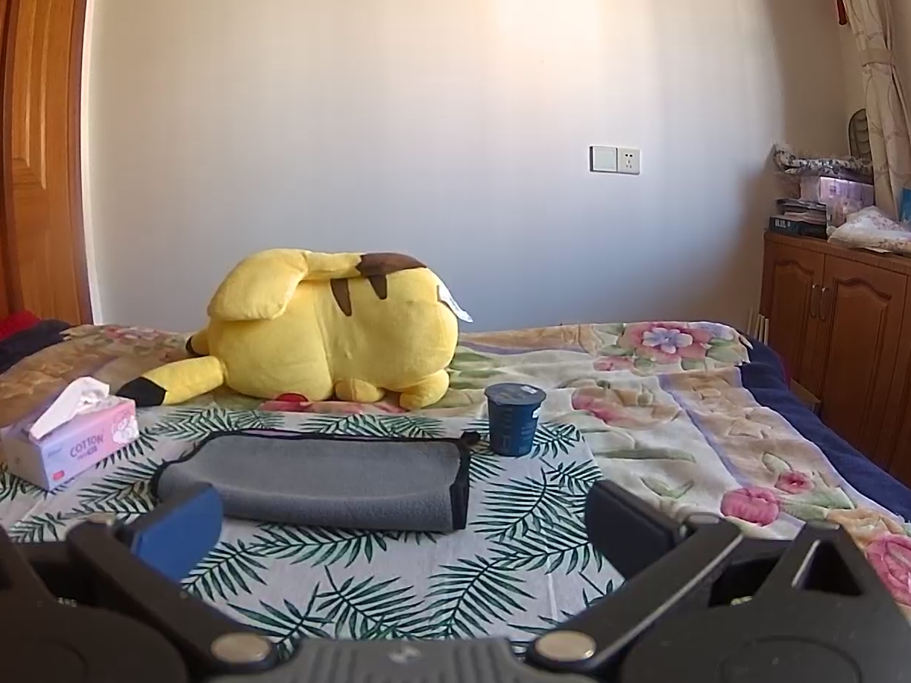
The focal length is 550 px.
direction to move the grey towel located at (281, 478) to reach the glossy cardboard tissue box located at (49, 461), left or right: left
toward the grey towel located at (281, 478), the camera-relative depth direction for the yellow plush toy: closer
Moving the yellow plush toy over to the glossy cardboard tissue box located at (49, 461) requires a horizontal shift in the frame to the left.
